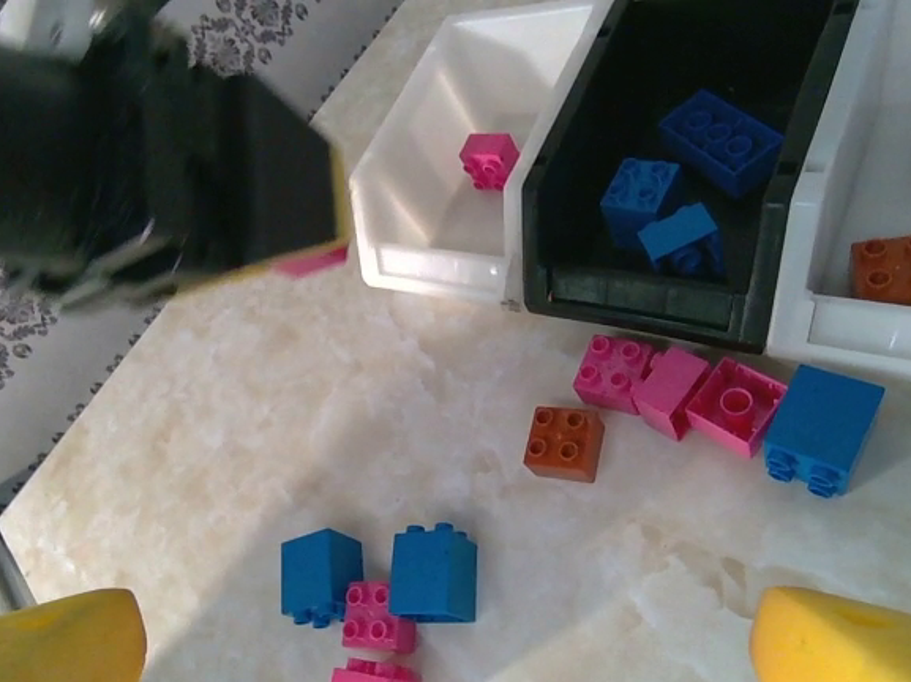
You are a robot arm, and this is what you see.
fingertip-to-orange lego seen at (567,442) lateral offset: right 6 centimeters
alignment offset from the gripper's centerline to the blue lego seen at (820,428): right 15 centimeters, down 5 centimeters
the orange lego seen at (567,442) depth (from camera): 30 centimeters
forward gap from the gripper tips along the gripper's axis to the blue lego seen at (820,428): 14 centimeters
